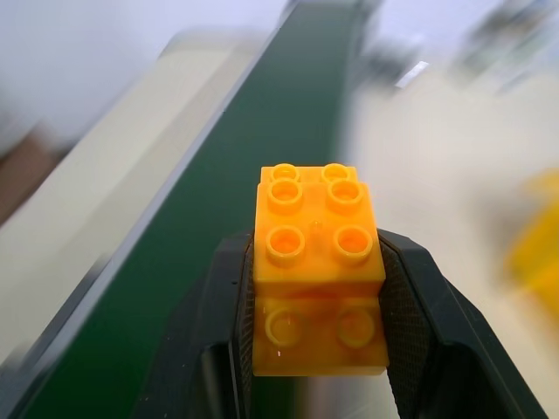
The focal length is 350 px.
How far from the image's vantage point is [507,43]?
428mm

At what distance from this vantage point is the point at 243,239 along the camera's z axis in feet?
0.29

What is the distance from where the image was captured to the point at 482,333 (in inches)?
2.39

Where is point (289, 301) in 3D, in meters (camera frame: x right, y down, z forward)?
(0.003, 0.022, 0.084)

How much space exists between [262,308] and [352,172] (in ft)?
0.16

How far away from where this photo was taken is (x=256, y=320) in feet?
0.27

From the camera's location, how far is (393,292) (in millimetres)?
75

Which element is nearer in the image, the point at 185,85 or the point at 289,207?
the point at 289,207

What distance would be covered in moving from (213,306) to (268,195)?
3.9 cm

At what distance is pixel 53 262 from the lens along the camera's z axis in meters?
0.22

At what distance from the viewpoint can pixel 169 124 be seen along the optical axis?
35.4cm

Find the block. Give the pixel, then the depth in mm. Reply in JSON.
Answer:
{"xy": [318, 266], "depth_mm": 82}

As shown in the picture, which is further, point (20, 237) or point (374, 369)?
point (20, 237)

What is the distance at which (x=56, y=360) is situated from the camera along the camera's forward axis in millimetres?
101

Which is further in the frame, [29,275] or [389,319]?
[29,275]

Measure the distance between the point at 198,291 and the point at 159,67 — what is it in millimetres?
460

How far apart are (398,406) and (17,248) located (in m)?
0.25

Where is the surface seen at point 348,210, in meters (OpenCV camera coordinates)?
(0.018, 0.000, 0.091)
